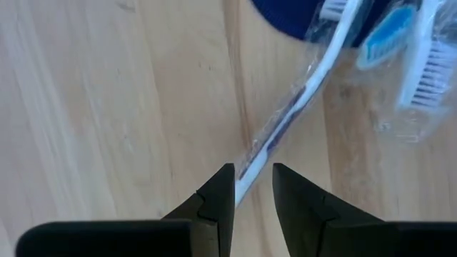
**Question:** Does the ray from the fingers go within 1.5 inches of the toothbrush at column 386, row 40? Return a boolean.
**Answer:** False

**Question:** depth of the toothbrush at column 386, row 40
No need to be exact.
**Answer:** Looks like 4 inches.

